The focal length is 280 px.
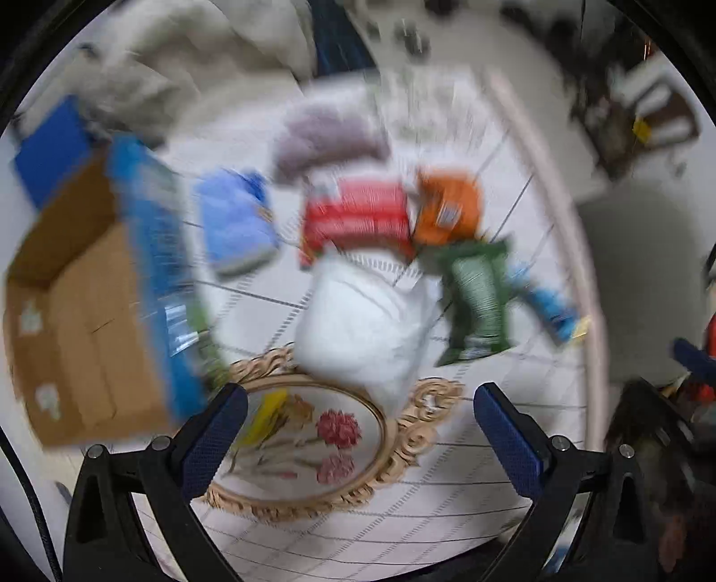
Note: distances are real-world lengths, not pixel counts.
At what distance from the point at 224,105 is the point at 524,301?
0.372 metres

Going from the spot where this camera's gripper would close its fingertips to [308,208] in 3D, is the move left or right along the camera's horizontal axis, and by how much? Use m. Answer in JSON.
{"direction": "left", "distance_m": 0.039}

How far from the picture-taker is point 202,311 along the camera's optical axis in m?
0.207

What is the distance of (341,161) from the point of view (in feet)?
0.728

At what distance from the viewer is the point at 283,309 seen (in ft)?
0.709

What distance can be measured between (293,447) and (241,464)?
0.195 ft

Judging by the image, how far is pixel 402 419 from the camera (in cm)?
21.9

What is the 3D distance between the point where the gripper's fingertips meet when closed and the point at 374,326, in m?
0.057

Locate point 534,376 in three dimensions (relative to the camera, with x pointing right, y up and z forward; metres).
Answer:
(0.174, -0.073, 0.227)

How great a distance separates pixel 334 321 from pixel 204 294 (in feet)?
0.413

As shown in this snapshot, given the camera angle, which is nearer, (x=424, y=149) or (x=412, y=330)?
(x=412, y=330)

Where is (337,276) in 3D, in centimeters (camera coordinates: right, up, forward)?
(-1.6, 1.8, 18.5)

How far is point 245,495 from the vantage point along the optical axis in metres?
0.208

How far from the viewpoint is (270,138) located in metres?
0.218

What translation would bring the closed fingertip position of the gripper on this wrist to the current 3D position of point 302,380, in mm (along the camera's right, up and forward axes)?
(-47, -28, 84)

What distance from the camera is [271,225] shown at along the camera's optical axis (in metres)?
0.211

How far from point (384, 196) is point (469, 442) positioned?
0.756 feet

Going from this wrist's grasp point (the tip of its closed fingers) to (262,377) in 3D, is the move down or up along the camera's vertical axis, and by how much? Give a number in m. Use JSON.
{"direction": "down", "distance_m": 0.027}

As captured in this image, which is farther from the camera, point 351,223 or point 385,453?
point 385,453

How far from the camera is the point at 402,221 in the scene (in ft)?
0.643

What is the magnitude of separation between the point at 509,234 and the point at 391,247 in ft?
0.394

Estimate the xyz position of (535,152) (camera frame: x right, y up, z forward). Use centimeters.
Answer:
(20.3, 17.5, 23.4)

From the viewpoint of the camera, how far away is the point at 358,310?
7.18 inches

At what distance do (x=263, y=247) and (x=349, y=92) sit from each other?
0.616 ft
